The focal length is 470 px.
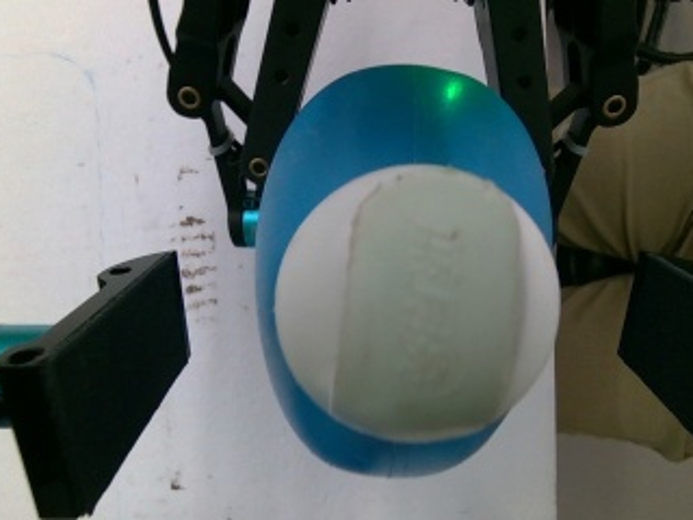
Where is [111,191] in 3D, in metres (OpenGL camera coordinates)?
(-0.158, 0.046, -0.321)

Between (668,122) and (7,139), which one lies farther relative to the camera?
(668,122)

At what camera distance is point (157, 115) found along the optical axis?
1.042 ft

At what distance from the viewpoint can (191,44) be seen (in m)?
0.123

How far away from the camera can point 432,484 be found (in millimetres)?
313

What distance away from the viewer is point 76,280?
325mm

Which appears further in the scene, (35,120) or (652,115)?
(652,115)

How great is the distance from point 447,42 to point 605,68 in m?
0.210

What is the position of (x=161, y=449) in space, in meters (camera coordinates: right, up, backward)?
(-0.127, -0.130, -0.325)

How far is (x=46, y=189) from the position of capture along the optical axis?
0.324 meters

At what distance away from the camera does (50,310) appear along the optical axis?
32.7 cm

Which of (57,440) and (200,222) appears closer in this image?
(57,440)

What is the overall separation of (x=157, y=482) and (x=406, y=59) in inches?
13.04

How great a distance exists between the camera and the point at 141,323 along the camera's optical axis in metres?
0.087

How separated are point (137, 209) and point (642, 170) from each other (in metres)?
0.425

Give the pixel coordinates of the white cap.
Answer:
(421, 302)

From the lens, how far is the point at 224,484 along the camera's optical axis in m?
0.323

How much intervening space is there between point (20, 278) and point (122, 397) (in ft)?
1.014
